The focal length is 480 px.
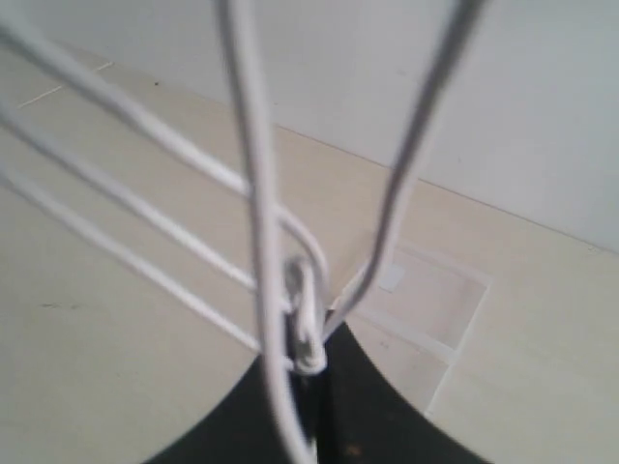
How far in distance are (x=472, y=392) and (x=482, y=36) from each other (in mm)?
305

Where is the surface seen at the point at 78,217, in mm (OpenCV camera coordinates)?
(-253, 5, 531)

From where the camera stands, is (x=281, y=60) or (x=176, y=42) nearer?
(x=281, y=60)

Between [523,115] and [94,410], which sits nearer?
[94,410]

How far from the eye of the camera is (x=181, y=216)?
539 mm

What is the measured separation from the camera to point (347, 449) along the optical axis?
63 mm

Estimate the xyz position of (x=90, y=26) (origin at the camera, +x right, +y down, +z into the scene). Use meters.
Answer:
(-0.358, -0.307, 0.793)

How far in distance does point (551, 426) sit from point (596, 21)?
1.009 ft

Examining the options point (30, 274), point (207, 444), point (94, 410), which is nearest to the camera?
point (207, 444)

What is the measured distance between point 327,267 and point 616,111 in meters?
0.279

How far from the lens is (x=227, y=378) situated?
394mm

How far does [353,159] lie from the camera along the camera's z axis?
1.981 feet

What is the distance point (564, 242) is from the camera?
19.28 inches

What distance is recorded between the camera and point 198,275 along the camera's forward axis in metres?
0.476

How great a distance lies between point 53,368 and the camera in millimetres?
405

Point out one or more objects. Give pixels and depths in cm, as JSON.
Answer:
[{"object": "case", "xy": [441, 300], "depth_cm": 44.2}]

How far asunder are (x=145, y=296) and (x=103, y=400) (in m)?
0.103

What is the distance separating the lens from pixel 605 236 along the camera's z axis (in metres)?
0.475
